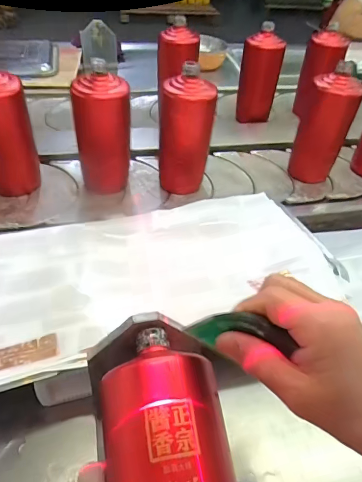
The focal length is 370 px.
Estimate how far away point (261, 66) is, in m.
0.755
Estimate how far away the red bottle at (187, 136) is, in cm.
57.9
